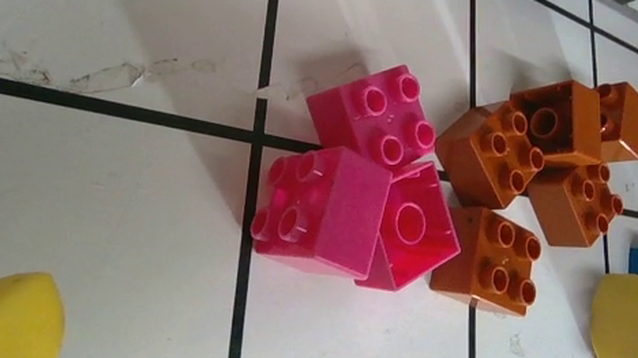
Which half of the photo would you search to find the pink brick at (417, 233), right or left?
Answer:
Right
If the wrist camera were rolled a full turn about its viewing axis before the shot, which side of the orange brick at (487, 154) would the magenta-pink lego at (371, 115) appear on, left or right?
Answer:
Left
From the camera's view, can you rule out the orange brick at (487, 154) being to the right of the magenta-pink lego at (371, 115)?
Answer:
No
